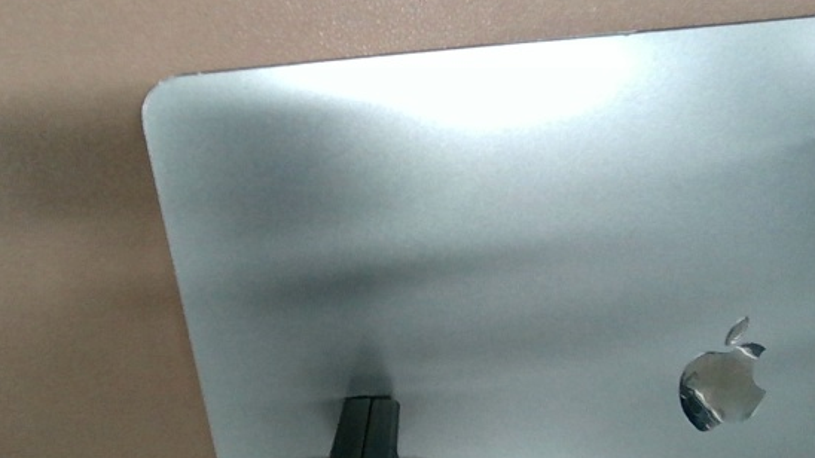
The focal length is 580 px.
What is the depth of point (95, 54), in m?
0.13
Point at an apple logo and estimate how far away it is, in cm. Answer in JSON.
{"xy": [719, 391], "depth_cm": 18.7}
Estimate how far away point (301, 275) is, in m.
0.15
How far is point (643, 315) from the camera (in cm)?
17.3
